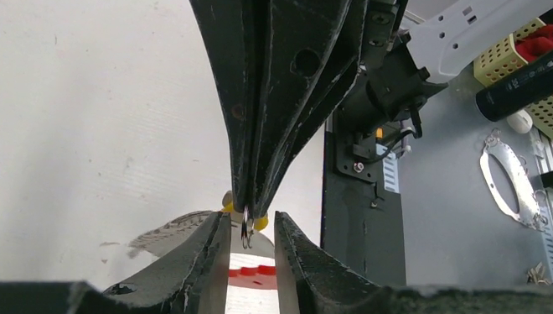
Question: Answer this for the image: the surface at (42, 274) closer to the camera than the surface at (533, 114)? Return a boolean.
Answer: true

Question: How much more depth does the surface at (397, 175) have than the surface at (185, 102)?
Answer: The surface at (397, 175) is farther by 124 mm.

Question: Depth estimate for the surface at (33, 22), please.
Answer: Close to 383 mm.

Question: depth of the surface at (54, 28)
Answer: Somewhere near 391 mm.

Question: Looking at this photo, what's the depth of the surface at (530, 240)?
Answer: That's 647 mm.

